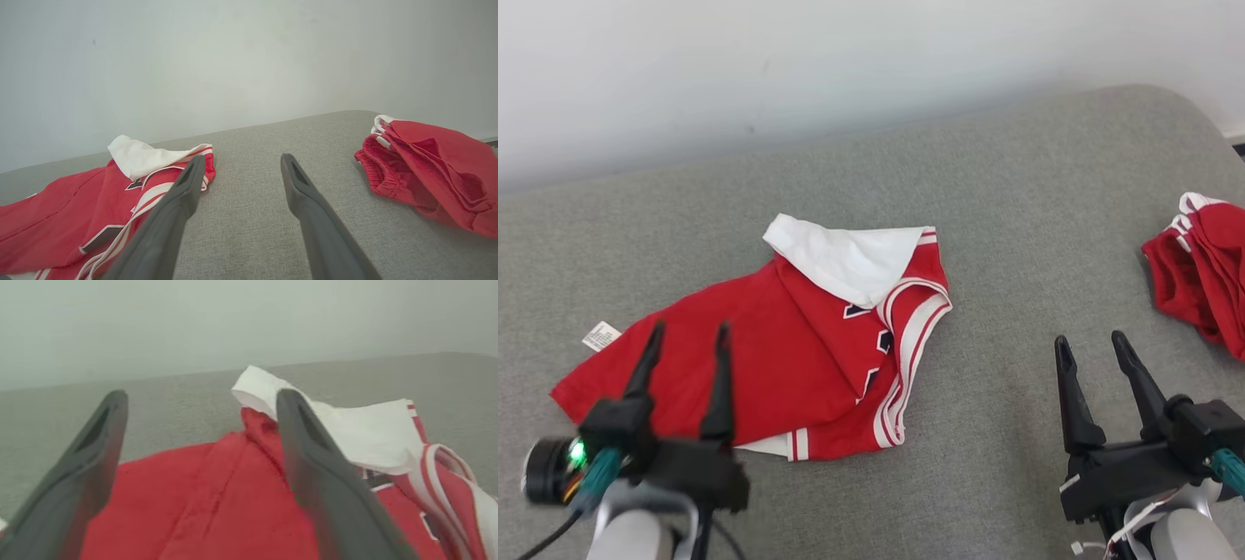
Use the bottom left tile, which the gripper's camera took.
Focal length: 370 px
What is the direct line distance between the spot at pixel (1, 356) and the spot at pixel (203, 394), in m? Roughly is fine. About 0.29 m.
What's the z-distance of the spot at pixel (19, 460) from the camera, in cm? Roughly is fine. Somewhere near 25 cm.
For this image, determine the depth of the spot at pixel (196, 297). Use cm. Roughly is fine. Depth: 52 cm.
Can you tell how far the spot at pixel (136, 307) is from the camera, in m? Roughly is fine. 0.49 m, roughly.
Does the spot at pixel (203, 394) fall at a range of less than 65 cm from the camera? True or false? true
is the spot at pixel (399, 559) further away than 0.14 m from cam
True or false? false
